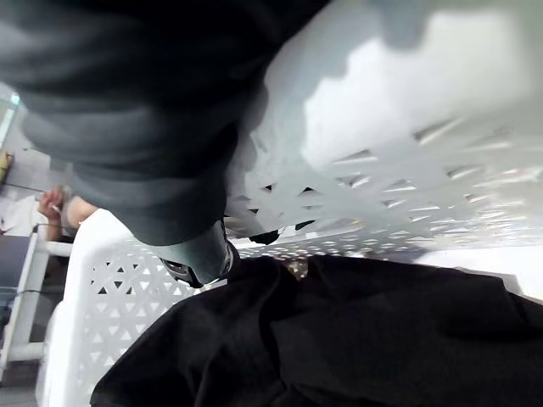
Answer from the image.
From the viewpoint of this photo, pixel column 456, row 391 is 119 mm away.
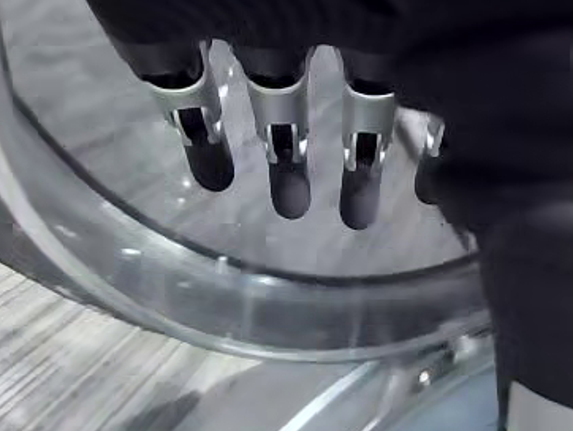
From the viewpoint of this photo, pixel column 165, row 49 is 109 mm away.
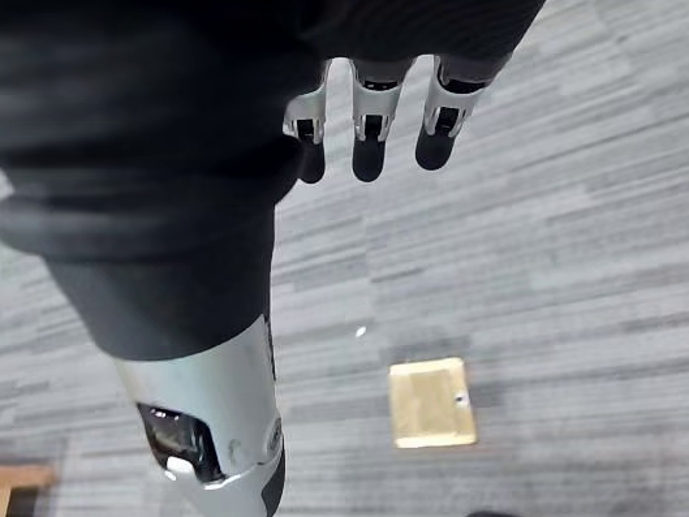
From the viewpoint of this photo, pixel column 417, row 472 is 566 mm away.
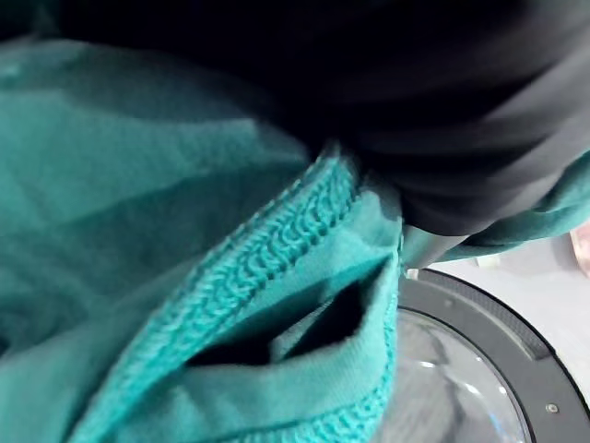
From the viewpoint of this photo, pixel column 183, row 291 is 67 mm away.
